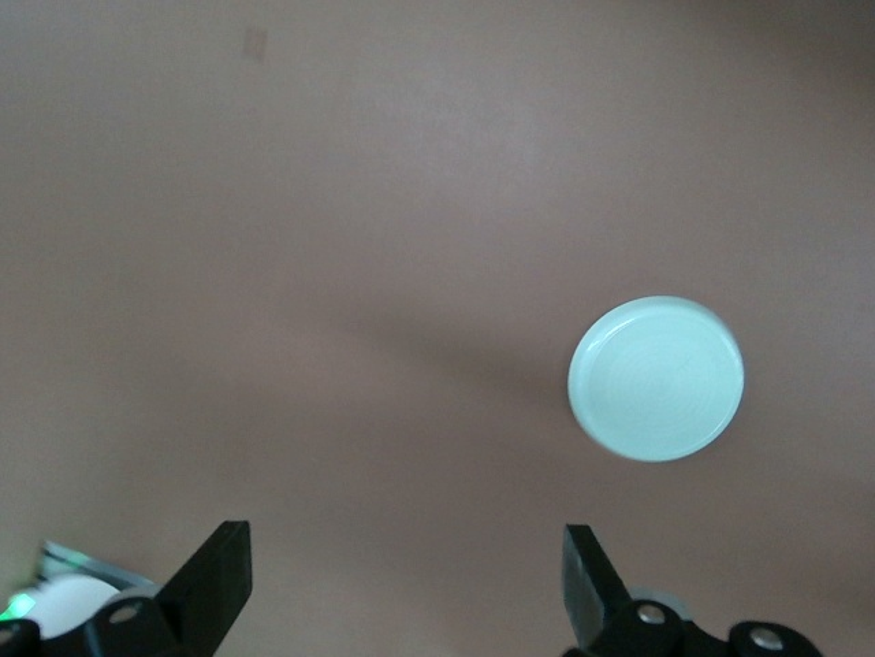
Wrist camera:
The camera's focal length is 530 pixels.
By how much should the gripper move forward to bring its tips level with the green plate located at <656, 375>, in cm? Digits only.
38.3

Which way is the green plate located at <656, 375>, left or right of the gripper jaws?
right

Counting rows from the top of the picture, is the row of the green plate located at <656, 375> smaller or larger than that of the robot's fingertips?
smaller

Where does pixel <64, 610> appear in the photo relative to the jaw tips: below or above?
below

